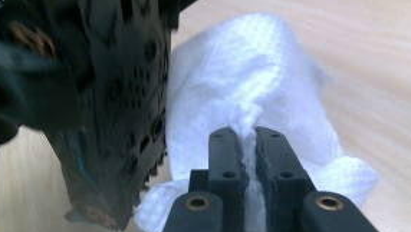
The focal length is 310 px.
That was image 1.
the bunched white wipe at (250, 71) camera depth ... 0.131 m
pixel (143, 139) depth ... 0.139 m
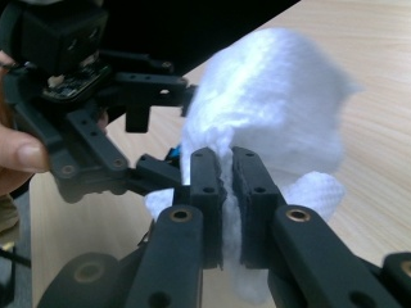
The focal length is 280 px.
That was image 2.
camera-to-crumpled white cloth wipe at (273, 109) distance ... 0.129 m
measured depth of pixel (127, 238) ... 0.280 m
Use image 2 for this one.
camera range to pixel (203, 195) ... 0.077 m
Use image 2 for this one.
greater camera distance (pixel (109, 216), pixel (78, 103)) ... Pixel (109, 216)
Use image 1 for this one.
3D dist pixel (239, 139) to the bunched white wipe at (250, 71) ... 0.038 m
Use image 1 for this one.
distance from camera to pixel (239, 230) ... 0.076 m
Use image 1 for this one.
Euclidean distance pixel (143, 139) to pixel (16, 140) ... 0.339 m
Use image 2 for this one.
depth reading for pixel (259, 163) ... 0.092 m
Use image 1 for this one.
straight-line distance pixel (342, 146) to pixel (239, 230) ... 0.134 m
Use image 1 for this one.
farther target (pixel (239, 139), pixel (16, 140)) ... Pixel (16, 140)
